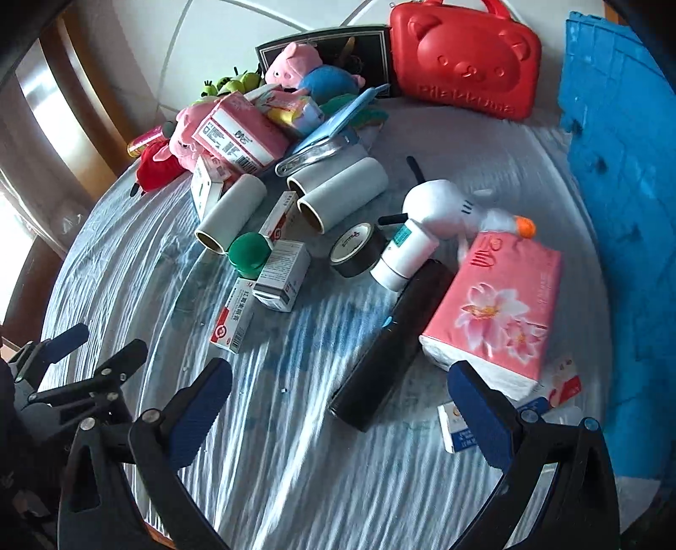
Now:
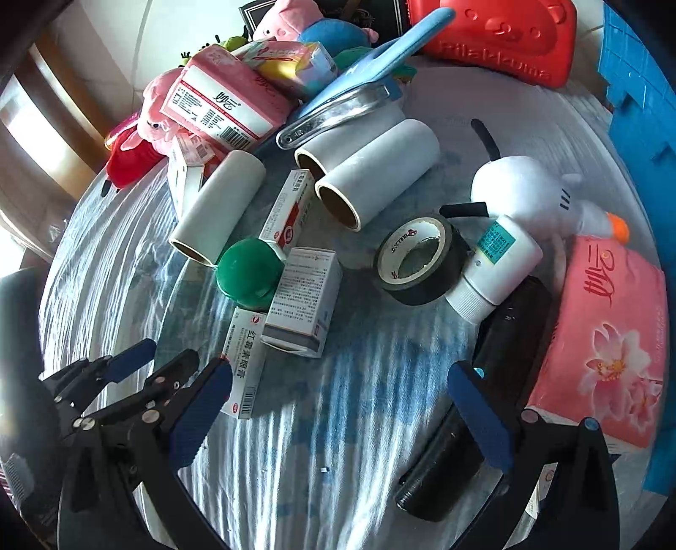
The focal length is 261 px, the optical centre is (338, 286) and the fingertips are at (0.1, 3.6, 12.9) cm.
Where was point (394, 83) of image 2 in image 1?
[354, 132]
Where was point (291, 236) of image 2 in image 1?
[279, 235]
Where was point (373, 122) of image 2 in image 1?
[339, 160]
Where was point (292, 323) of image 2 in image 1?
[272, 282]
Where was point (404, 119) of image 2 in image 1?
[364, 156]
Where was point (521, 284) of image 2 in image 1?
[425, 264]
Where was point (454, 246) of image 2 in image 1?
[375, 239]
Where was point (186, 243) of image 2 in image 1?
[208, 234]
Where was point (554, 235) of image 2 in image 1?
[459, 232]
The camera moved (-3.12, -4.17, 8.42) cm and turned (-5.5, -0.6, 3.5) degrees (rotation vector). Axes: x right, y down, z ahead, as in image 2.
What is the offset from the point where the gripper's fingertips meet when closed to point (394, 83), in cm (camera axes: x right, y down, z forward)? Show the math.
Match in image 1: (354, 132)
Lens distortion: too large to triangulate
Depth by eye ≈ 13.6 cm
Right of the camera ≈ 3.9 cm
Down from the camera ≈ -14.1 cm
From the fingertips = (right, down, depth) − fingertips = (3.9, -14.1, 13.6) − (0.1, 3.6, 12.9) = (3.8, -17.7, 0.7) cm
Would the fingertips close on that exact spot? no
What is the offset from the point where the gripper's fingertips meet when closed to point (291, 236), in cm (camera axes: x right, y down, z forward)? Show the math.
Match in image 1: (279, 235)
Lens distortion: small
Corrected for the turn = (279, 235) rotated by (5.5, 0.6, -3.5) degrees = (277, 212)
Shift in y = 212 − 236 = -24 px
Pixels from centre = 212 − 286 = -74 px
Depth = (focal length × move down − pixels from centre × move ahead) / shift = (261 × (-4.17) − (-74) × 8.42) / (-24) = (-1088.37 − (-623.08)) / (-24) = -465.29 / (-24) = 19.4 cm
Right of the camera ≈ -3.6 cm
Down from the camera ≈ -3.9 cm
From the fingertips = (right, down, depth) − fingertips = (-3.6, -3.9, 19.4) − (0.1, 3.6, 12.9) = (-3.7, -7.5, 6.5) cm
Would the fingertips close on that exact spot? no
